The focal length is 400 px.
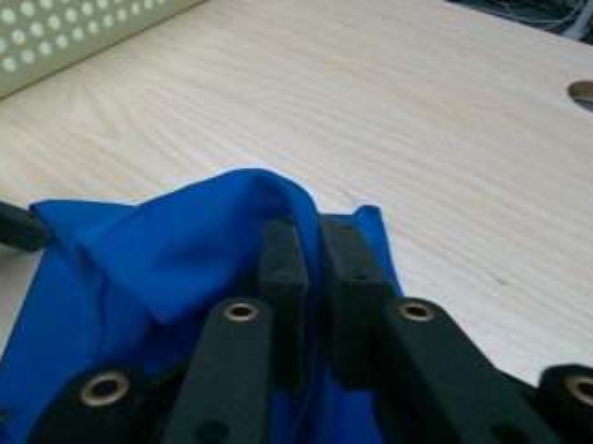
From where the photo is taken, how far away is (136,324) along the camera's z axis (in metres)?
0.17

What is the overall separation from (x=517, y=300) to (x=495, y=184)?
0.277 feet

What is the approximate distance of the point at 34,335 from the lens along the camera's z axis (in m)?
0.18

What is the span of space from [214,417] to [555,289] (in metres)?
0.23

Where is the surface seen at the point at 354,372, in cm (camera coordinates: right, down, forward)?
(1.1, 2.9, 7.8)

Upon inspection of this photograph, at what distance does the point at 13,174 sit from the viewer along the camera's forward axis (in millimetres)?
250

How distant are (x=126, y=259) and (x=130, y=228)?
11mm

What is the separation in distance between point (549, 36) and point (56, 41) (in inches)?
17.36

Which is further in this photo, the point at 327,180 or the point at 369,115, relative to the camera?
the point at 369,115

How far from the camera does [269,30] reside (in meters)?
0.38

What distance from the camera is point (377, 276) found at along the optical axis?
0.256ft

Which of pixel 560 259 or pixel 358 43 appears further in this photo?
pixel 358 43

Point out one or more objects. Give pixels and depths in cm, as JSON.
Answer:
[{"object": "blue fabric", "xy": [175, 250], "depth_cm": 11.7}]

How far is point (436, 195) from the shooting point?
0.844 feet

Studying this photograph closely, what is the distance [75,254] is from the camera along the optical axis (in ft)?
0.67

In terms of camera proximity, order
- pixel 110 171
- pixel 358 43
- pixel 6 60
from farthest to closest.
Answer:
pixel 358 43 → pixel 6 60 → pixel 110 171

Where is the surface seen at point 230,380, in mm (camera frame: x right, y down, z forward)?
(-9, 22, 55)

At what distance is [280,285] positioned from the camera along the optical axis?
7.5 cm
